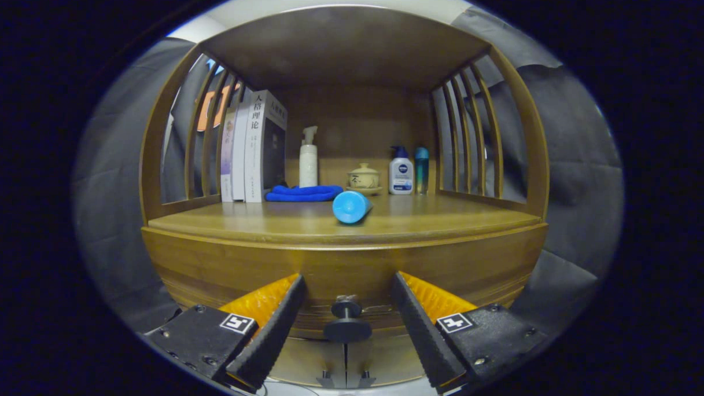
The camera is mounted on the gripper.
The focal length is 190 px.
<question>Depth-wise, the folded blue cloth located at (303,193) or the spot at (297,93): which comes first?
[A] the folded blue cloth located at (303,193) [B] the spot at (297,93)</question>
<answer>[A] the folded blue cloth located at (303,193)</answer>
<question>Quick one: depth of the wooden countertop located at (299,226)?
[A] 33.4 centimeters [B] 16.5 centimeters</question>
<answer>[B] 16.5 centimeters</answer>
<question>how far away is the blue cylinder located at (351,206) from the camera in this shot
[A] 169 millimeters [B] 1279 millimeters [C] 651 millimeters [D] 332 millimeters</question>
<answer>[A] 169 millimeters</answer>
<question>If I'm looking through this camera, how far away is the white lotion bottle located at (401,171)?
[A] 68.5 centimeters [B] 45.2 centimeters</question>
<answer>[B] 45.2 centimeters</answer>
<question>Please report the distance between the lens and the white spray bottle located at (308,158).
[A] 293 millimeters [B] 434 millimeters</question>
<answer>[B] 434 millimeters</answer>
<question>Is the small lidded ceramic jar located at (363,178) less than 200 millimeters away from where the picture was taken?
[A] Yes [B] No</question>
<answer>[B] No</answer>
